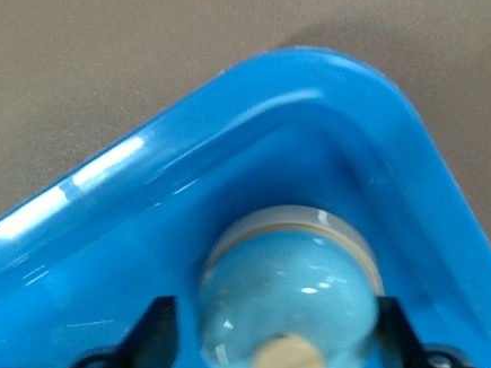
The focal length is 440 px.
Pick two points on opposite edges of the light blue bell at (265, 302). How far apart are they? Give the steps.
Real span ≈ 5.7 cm
Edges: (199, 289), (376, 324)
Span in pixels = √((376 - 199)² + (324 - 289)²) = 180 px
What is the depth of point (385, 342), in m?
0.13
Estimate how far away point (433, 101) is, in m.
0.15
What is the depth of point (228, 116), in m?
0.12
